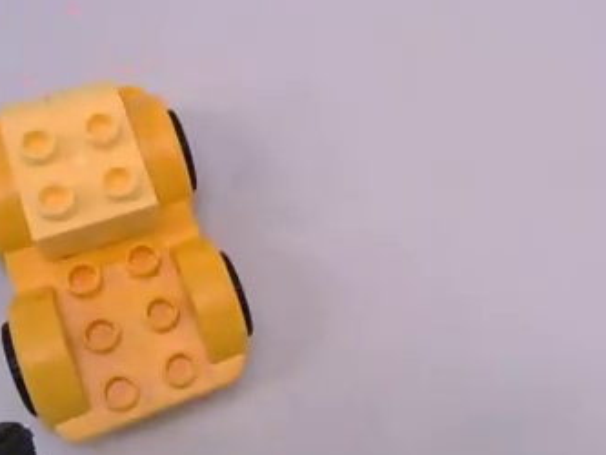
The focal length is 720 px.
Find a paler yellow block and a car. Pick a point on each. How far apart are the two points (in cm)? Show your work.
Paler yellow block: pixel (79, 170), depth ≈ 18.3 cm
Car: pixel (135, 337), depth ≈ 18.9 cm
Offset across the image ≈ 4.6 cm
Depth offset = 18.9 - 18.3 = 0.6 cm
Distance = √(offset across the image² + depth offset²) = √(4.6² + 0.6²) = 4.6 cm
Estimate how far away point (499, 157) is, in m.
0.262
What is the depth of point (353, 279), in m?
0.231
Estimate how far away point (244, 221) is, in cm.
23.0
